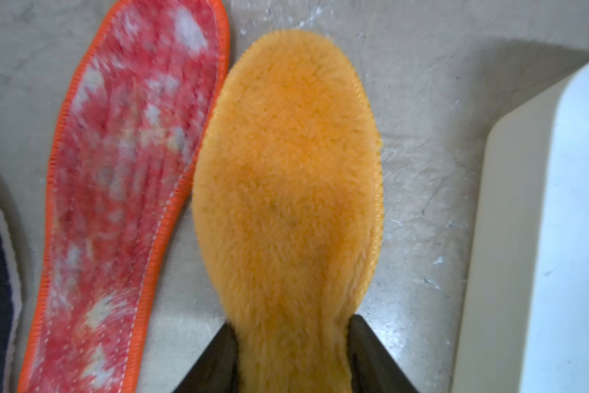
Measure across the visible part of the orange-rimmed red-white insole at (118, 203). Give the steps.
True size ≈ 6.4 cm
Endpoints: (47, 183), (175, 220)
Size in pixels = √((175 − 47)² + (220 − 183)²) = 133 px
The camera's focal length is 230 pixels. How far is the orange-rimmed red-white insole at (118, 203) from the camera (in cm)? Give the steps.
Depth = focal length × true size ÷ size in pixels = 230 × 6.4 ÷ 133 = 11.1 cm
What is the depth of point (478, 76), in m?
0.127
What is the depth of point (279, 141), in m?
0.087
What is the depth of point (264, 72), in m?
0.087
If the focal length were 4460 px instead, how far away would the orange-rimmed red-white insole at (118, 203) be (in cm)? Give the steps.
Depth = focal length × true size ÷ size in pixels = 4460 × 6.4 ÷ 133 = 214.6 cm
